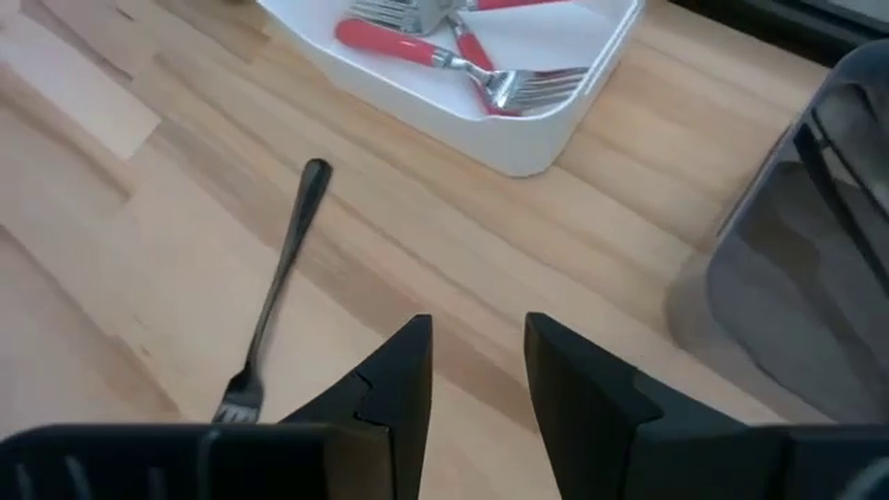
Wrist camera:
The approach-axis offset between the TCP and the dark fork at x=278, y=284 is 159 mm.
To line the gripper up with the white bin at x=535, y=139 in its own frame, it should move 35 mm to the right and 30 mm up.
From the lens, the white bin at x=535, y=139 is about 218 mm away.
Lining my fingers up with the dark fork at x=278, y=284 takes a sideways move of 112 mm to the left.
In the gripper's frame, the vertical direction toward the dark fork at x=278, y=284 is down.
